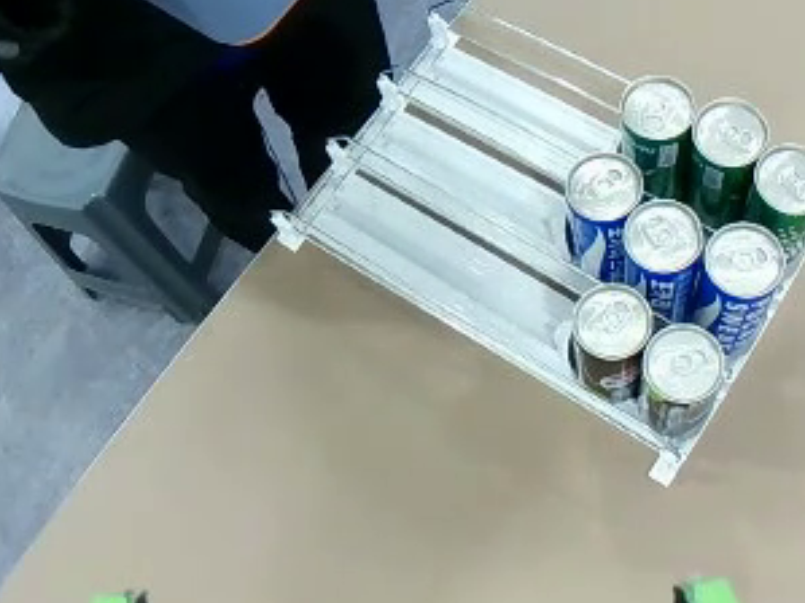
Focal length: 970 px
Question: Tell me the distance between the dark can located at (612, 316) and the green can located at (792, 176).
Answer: 6.0 inches

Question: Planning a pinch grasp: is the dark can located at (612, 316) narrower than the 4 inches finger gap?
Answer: yep

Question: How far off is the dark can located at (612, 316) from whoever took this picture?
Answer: 24.1 inches

